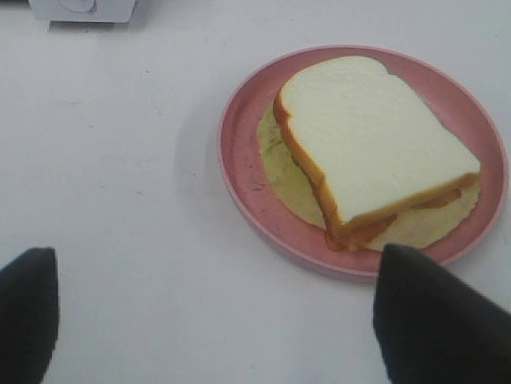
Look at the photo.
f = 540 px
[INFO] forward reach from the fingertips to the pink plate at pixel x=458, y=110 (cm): 31
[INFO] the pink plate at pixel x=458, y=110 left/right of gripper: right
